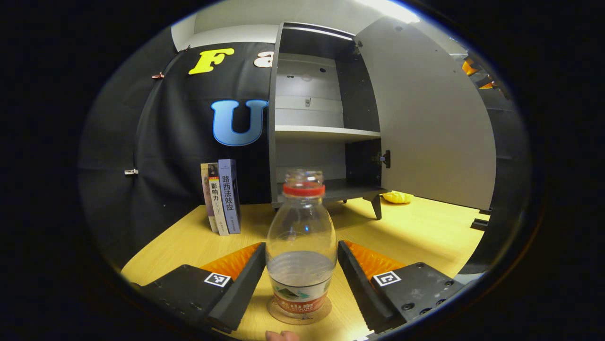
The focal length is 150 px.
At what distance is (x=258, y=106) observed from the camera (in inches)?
29.15

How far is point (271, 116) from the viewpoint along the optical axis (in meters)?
0.334

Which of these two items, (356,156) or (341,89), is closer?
(356,156)

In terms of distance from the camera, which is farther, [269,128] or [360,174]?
[360,174]

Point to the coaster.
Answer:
[322, 312]

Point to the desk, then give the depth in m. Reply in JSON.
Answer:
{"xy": [416, 232], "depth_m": 0.345}

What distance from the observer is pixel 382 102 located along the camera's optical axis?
0.400 metres

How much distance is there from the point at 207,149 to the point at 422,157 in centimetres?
88.8

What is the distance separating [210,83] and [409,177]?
1.072 m

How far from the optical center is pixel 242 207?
70.5cm

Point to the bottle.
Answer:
(301, 246)

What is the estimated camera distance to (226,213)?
1.345 feet

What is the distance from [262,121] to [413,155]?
2.357 feet

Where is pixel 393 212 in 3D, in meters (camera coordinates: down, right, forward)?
(0.191, 0.384, 0.534)

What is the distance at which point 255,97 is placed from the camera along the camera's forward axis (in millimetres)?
729

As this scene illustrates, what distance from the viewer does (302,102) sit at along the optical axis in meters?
0.634

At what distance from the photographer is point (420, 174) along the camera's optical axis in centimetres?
29.5

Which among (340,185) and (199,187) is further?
(199,187)

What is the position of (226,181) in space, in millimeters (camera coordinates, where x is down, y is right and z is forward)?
(30, -215, 395)

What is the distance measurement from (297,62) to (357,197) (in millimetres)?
809
